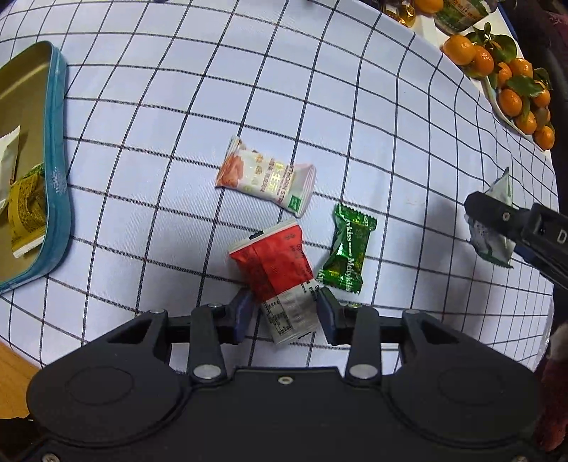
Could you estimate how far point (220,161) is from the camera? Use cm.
17.2 cm

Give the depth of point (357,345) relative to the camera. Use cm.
7.2 cm

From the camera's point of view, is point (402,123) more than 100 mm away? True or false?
True

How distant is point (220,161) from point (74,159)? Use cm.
11.7 cm

